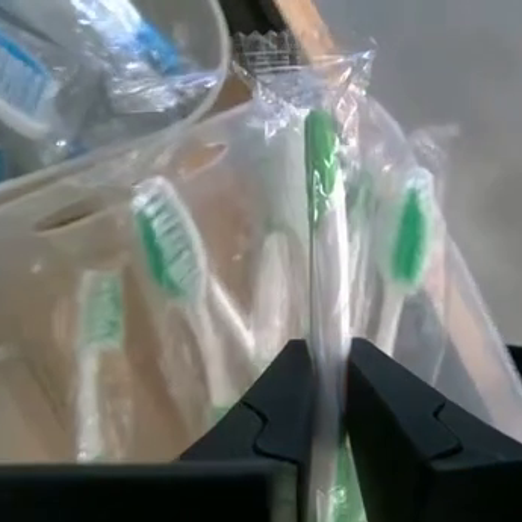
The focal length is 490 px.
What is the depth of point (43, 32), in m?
0.12
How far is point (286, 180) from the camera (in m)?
0.12
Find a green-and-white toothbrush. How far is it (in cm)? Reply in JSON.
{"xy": [406, 209], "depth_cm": 11.5}
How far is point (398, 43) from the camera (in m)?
1.19
